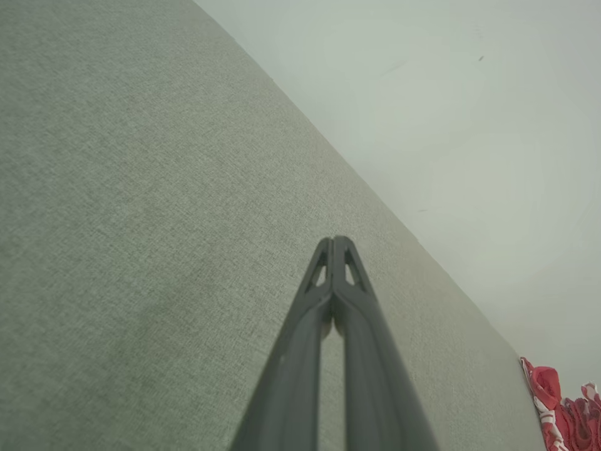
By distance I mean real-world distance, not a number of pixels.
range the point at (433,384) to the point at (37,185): 33.0 centimeters
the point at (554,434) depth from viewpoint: 40.6 centimeters
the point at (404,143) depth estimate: 58.4 centimeters
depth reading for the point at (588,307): 68.0 centimeters
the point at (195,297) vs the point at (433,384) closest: the point at (195,297)
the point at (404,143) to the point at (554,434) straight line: 56.0 centimeters
